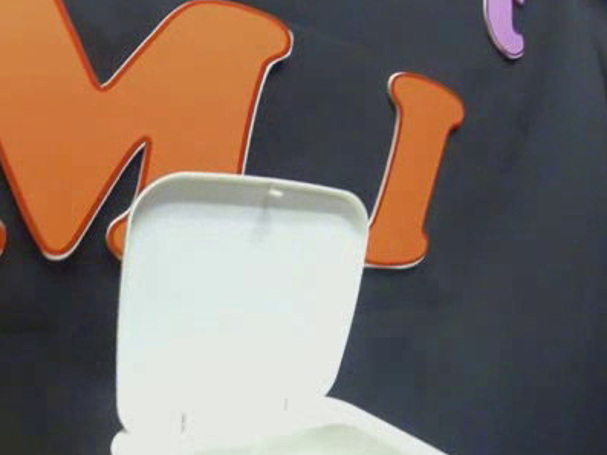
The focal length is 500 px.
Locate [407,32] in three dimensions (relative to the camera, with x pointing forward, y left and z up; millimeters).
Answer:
(626, -155, 314)

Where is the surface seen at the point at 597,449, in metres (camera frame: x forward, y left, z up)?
(0.623, -0.507, -0.348)

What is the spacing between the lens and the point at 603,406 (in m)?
0.648

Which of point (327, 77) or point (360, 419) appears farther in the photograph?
point (327, 77)

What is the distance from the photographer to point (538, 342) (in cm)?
75.3

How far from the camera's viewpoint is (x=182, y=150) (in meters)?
0.455

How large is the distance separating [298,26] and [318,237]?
1.008 ft

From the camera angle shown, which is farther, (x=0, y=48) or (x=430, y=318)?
(x=430, y=318)

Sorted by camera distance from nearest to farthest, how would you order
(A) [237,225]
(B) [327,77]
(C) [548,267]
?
(A) [237,225]
(B) [327,77]
(C) [548,267]

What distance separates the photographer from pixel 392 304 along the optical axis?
662mm

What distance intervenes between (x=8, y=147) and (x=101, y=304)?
0.646 ft

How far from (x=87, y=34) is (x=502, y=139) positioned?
0.657m

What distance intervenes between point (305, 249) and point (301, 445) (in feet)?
0.553

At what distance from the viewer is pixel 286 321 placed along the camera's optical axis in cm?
35.6

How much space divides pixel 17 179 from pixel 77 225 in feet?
0.243

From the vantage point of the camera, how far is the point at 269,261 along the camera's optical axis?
0.341m

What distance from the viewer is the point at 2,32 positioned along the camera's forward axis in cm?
33.2

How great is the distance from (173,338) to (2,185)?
22.0cm

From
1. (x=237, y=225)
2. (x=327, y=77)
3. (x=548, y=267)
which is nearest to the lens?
(x=237, y=225)

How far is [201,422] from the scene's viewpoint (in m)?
0.312

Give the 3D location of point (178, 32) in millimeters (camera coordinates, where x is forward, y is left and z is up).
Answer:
(429, 103, 219)

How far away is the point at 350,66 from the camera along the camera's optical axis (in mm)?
565

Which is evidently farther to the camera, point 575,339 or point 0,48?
point 575,339
